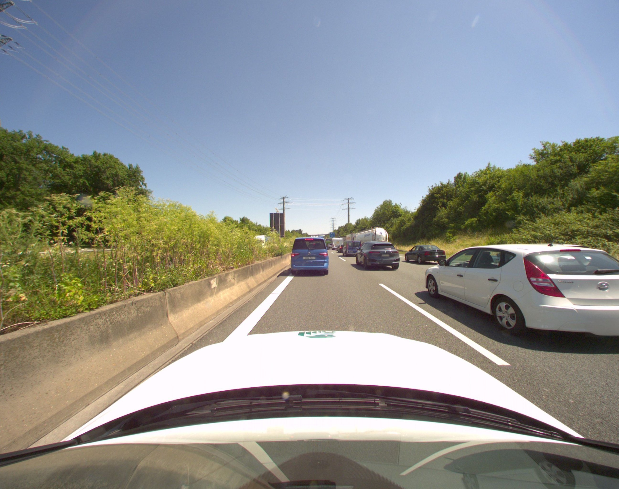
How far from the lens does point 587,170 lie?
2240 centimetres

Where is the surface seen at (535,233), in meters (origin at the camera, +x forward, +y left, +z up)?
(18.18, -17.42, 0.75)

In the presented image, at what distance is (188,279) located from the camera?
190 inches

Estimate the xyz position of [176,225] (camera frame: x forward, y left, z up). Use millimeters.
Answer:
(4612, 2741, 342)

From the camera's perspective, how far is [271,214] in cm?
2015

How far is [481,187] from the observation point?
3360 cm

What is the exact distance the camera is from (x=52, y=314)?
2420 mm

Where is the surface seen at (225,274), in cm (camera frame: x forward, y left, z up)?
(621, 238, -83)

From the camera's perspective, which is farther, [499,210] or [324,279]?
[499,210]

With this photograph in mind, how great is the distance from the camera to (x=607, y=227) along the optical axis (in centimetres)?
1487

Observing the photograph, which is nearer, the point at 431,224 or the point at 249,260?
the point at 249,260

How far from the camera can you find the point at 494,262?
191 inches

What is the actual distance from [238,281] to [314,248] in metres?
4.73

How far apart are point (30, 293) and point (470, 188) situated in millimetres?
44131

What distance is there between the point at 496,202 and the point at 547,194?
225 inches

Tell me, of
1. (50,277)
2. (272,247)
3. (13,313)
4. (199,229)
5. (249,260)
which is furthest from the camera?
(272,247)

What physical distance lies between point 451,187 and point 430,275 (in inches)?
1620

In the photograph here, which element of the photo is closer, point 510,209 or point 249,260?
point 249,260

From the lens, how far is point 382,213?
245ft

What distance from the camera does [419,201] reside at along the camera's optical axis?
4747 centimetres

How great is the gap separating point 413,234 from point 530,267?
47.9 meters

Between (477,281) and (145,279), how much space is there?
236 inches

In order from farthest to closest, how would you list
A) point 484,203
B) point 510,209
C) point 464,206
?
point 464,206, point 484,203, point 510,209
